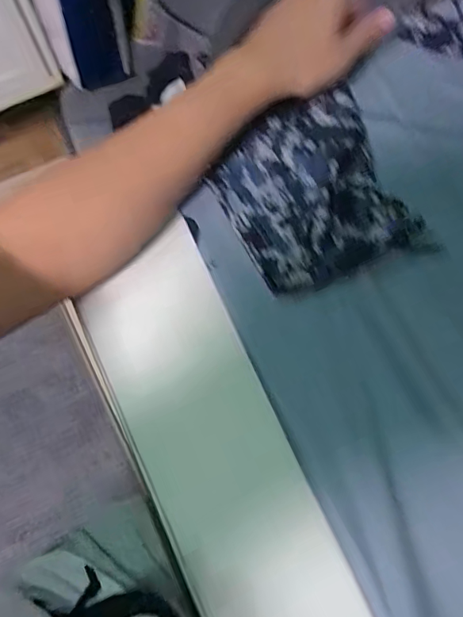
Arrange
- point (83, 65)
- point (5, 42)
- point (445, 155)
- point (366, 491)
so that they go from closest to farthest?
point (366, 491) → point (445, 155) → point (5, 42) → point (83, 65)

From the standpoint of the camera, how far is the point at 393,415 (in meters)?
0.350

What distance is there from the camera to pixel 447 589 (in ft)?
0.938

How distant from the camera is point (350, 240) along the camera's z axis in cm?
35.5

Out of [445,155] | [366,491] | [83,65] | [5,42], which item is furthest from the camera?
[83,65]

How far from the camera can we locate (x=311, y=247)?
364mm

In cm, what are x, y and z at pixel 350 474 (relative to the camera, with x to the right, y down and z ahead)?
(8.7, 12.1, 33.6)

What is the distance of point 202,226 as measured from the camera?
14.96 inches

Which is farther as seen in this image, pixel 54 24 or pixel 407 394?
pixel 54 24

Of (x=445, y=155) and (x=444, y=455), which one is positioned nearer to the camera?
(x=444, y=455)

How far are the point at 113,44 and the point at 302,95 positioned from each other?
84.0 centimetres

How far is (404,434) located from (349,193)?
19.0 centimetres

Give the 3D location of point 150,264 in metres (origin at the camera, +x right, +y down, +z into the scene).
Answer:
(-0.065, -0.035, 0.367)

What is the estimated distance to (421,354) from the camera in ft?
1.170

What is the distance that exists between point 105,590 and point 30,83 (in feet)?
3.448

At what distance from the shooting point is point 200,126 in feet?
1.209

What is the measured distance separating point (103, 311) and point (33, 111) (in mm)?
1048

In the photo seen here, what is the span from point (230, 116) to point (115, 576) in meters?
0.428

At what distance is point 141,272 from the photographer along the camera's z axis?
1.198ft

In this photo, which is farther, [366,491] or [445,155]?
[445,155]

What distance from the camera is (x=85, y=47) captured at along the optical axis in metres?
1.029

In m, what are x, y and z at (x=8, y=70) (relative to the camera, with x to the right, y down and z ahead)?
(-0.489, -0.522, 1.013)

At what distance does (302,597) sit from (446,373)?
188 millimetres
